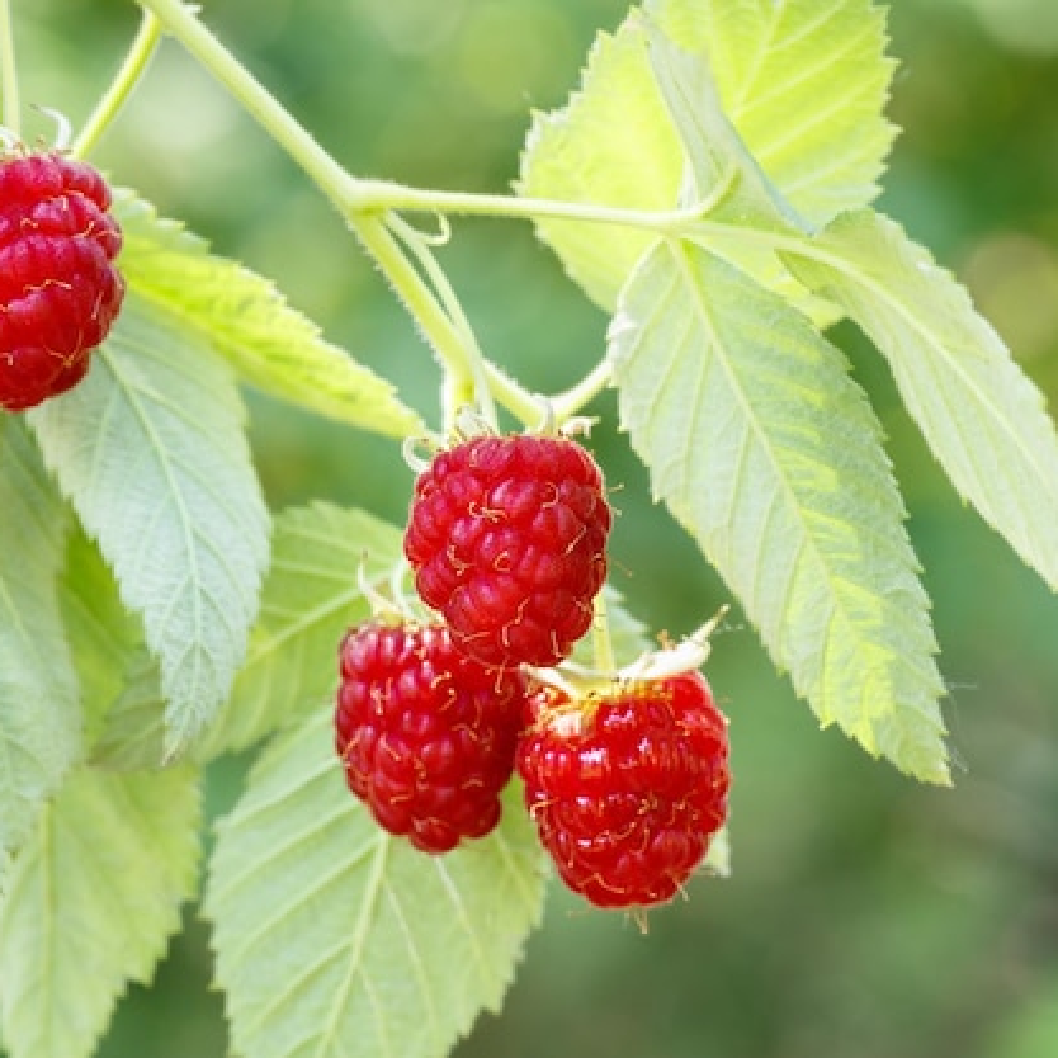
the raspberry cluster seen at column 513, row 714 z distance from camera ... 29.4 cm
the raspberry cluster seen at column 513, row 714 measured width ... 3.5 cm
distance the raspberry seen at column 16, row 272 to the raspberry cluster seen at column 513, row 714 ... 6.4 cm
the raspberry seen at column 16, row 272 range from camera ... 26.5 cm
